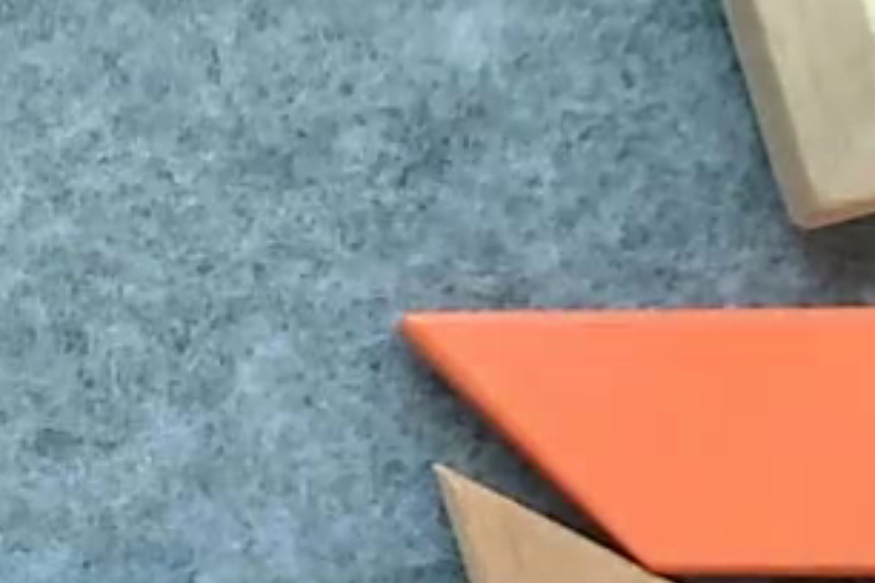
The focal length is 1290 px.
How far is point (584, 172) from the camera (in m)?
0.133
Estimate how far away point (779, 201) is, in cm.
13.0
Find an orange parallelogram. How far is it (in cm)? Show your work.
Location: (733, 441)
Endpoints: (792, 310), (792, 575)
Size in pixels = 575 - 310 = 265 px
Real size ≈ 2.5 cm
Distance = focal length × real size / size in pixels = 1290 × 2.5 / 265 = 12.2 cm
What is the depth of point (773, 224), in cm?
13.0
